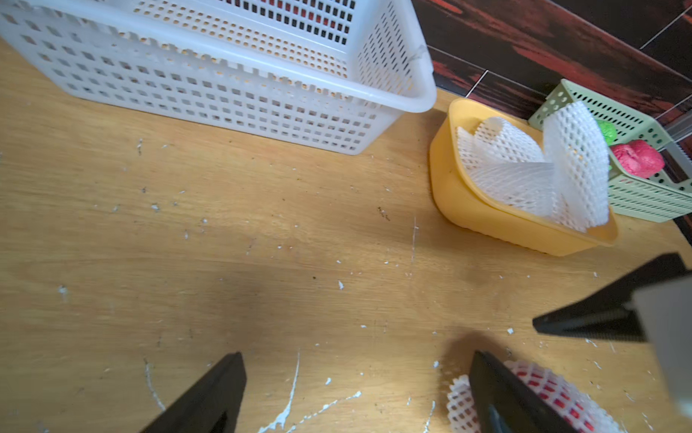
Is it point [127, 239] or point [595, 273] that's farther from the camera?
point [595, 273]

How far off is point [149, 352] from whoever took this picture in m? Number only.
0.168

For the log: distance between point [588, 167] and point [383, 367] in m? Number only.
0.302

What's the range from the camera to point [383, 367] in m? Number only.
0.208

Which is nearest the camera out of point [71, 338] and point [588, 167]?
point [71, 338]

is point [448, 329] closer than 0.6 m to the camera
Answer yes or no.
Yes.

